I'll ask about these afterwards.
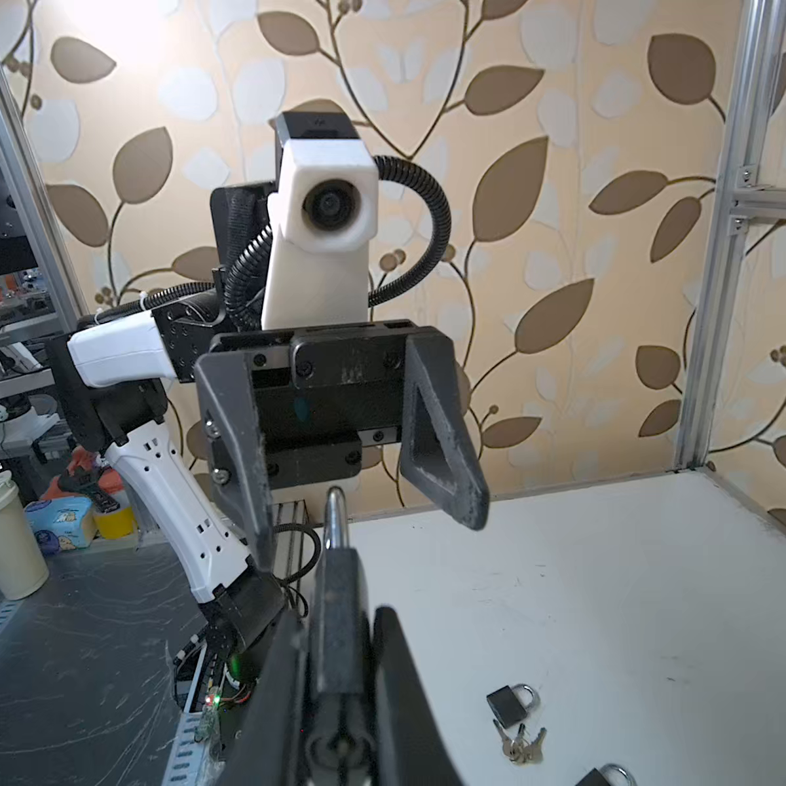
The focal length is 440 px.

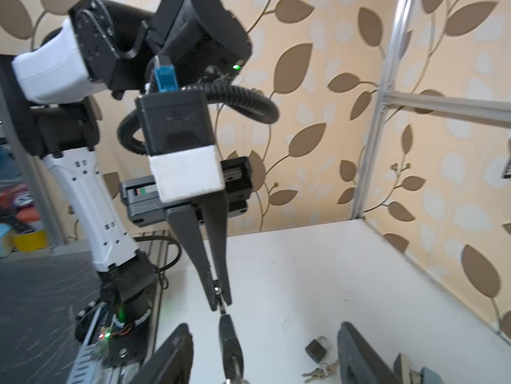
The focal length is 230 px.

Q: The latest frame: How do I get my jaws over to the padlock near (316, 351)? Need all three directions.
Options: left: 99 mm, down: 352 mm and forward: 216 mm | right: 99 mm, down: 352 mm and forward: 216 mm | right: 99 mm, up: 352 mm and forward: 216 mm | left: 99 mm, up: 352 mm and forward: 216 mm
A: right: 99 mm, down: 352 mm and forward: 216 mm
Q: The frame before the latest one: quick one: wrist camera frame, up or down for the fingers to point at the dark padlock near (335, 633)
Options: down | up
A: up
